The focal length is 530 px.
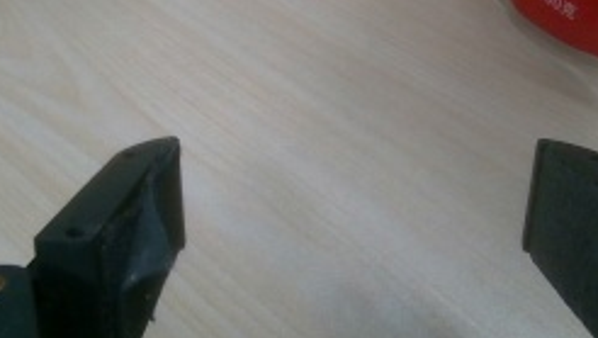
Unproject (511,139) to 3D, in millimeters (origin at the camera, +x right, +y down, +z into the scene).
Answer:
(65, -9, 160)

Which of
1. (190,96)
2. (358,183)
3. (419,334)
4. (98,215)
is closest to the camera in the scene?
(98,215)

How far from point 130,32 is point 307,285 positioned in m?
0.11

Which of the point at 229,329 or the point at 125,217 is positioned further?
the point at 229,329

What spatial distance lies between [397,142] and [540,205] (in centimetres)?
6.9

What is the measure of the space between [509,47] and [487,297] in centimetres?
8.9

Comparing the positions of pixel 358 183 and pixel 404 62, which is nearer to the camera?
pixel 358 183

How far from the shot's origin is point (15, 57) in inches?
7.40

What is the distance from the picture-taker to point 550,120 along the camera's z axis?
0.534 feet

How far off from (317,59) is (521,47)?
0.07 m

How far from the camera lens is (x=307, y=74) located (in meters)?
0.18

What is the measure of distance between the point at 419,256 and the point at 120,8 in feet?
0.47

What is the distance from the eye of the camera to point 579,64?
0.568ft

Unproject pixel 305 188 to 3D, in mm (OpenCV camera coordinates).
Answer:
(2, 5, 155)

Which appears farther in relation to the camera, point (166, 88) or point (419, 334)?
point (166, 88)

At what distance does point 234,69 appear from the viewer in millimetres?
179

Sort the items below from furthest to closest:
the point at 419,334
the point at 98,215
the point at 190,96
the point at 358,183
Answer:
1. the point at 190,96
2. the point at 358,183
3. the point at 419,334
4. the point at 98,215

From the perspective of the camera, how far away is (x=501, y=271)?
5.48 inches

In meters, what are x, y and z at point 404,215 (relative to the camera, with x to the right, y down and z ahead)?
(0.030, 0.013, 0.148)

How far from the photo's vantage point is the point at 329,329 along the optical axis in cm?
13.4

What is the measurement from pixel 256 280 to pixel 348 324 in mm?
26

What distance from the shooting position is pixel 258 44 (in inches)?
7.25

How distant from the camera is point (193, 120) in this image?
0.17m
